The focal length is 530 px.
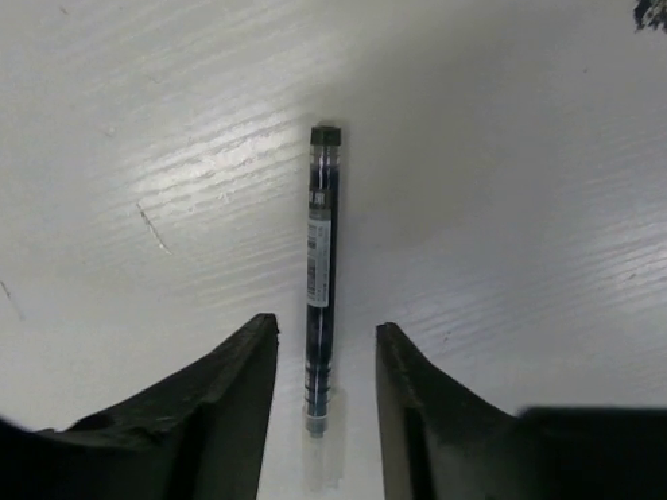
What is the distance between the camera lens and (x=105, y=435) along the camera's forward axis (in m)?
0.064

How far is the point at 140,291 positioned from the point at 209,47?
3.43 inches

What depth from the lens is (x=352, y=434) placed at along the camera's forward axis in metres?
0.203

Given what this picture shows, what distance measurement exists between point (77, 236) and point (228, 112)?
0.071 meters

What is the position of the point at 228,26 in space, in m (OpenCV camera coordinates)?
(-0.031, -0.066, 0.158)

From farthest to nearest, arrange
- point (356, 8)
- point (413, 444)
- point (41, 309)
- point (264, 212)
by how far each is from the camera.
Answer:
point (41, 309)
point (264, 212)
point (356, 8)
point (413, 444)

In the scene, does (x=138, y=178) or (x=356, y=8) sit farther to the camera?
(x=138, y=178)

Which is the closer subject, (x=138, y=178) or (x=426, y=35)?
(x=426, y=35)

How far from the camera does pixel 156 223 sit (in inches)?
7.12

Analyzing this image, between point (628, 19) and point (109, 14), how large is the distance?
0.149 metres

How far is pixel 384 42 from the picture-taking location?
6.11 inches

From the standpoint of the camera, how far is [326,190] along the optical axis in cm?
16.4

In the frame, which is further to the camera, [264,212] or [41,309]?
[41,309]

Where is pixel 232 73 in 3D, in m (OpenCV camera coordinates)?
(-0.030, -0.053, 0.162)

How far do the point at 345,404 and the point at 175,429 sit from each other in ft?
0.444

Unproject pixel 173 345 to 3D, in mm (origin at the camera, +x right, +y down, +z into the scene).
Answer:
(-60, 36, 197)

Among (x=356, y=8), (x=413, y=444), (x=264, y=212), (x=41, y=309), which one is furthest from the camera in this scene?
(x=41, y=309)

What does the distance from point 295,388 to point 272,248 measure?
0.056 m

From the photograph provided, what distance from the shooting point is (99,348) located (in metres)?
0.200

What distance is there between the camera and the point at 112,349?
200 millimetres

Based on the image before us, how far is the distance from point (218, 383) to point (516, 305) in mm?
118

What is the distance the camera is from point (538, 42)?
0.151 meters

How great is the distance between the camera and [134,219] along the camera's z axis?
0.594 feet
